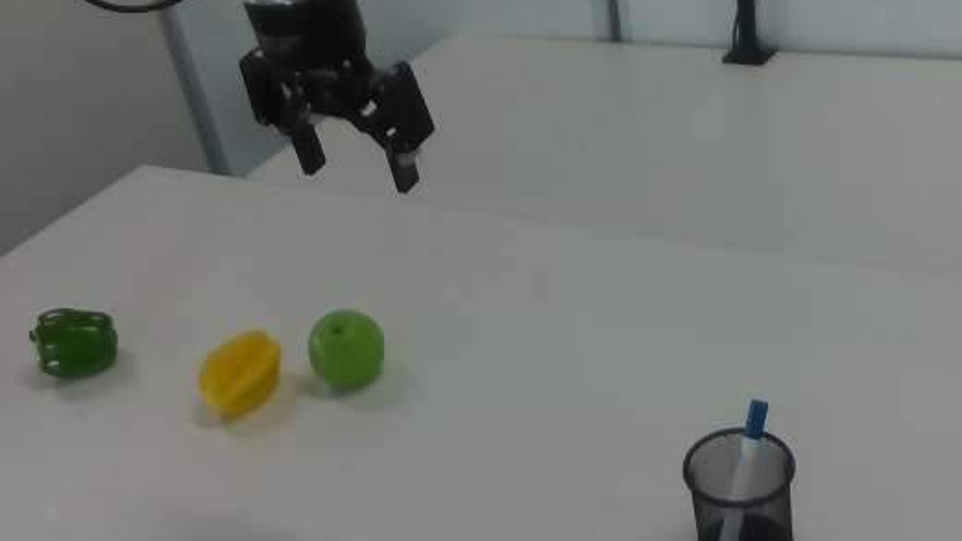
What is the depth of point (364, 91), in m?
0.808
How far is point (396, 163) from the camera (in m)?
0.842
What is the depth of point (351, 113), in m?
0.816
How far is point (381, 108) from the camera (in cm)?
83.1
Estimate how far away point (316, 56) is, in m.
0.778
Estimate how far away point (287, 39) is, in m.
0.769
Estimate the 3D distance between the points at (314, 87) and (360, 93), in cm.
4.1
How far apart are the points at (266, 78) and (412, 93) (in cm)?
12.5
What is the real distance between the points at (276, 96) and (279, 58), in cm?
10.7
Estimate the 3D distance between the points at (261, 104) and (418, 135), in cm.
13.9
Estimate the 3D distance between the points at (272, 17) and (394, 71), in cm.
8.9
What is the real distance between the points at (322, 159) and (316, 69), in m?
0.135
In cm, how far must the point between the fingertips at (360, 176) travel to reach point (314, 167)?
4.3
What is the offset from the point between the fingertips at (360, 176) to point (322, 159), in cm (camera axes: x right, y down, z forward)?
-3.6, -1.5, 2.0
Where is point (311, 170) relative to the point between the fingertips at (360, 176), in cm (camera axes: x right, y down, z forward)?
-4.2, -0.6, 1.1
